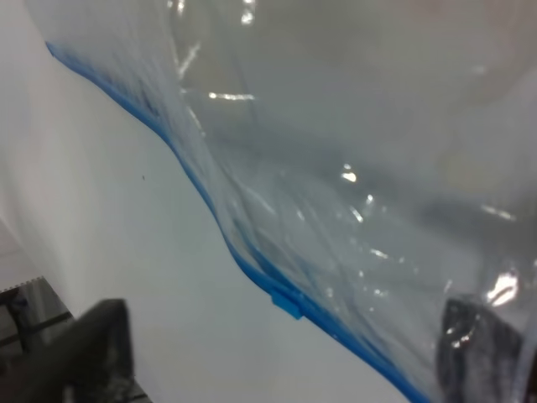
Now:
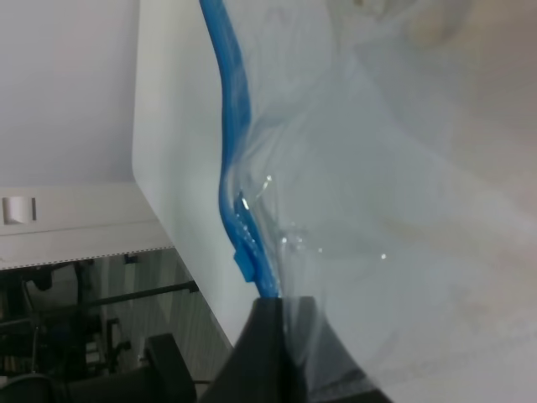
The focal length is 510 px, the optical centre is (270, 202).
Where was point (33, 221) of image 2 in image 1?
out of view
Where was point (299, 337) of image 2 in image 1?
on the gripper
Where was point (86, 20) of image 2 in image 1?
out of view
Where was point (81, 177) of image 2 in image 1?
out of view
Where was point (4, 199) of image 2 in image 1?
out of view
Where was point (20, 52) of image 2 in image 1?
out of view
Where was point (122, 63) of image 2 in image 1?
out of view
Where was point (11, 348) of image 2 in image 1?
out of view
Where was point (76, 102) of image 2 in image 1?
out of view
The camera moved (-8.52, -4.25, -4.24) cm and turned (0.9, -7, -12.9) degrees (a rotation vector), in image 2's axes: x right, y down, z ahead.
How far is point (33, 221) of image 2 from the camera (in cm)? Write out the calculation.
Match in image 1: out of view, so can't triangulate
Depth by eye: about 121.9 cm
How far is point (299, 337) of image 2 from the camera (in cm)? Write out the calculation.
Match in image 1: it moves with the camera, so can't triangulate
Depth by eye: about 9.9 cm
